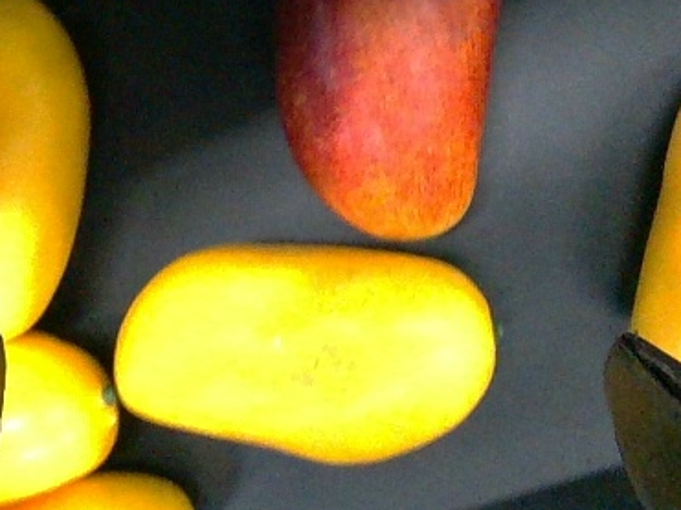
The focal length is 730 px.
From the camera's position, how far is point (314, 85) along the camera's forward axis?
19.0cm

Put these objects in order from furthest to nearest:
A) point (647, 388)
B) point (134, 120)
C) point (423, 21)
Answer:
point (134, 120) → point (423, 21) → point (647, 388)

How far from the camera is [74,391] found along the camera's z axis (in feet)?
0.784

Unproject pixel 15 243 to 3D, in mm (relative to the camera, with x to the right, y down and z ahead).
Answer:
(-102, -3, 219)

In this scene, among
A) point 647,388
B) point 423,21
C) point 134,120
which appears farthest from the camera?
point 134,120

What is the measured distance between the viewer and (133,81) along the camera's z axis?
24.9 cm

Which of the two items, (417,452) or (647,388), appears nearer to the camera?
(647,388)

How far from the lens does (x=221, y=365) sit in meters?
0.221

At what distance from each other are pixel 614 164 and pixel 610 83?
0.080 ft

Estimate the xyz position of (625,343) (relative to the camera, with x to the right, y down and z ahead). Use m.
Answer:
(0.037, 0.012, 0.104)

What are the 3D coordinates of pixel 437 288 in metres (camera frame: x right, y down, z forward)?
(0.027, 0.009, 0.215)

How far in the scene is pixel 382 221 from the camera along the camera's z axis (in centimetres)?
20.8

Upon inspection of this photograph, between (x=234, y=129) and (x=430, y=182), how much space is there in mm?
80

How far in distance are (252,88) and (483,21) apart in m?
0.087

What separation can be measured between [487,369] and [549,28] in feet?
0.343

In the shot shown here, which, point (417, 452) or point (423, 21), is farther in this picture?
point (417, 452)

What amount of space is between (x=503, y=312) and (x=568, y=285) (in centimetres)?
2.1

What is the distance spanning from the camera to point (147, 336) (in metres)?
0.226

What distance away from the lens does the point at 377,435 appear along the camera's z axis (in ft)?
0.722

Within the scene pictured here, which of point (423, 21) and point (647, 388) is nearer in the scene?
point (647, 388)

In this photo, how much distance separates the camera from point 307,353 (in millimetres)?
217

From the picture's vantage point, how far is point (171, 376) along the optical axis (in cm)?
22.5

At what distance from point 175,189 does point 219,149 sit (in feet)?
0.071
